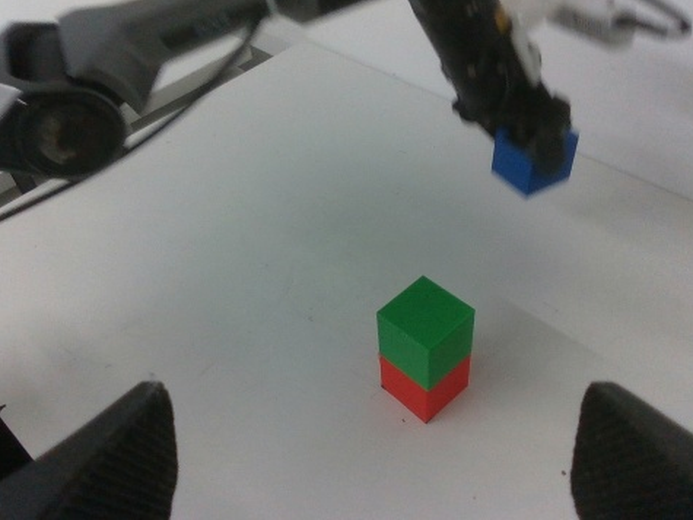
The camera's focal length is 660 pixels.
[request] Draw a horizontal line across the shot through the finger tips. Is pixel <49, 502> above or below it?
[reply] below
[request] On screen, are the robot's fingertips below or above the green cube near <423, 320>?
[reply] below
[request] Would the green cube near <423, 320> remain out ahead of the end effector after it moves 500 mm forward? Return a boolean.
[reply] false
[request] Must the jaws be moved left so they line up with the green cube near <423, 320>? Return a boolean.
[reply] false
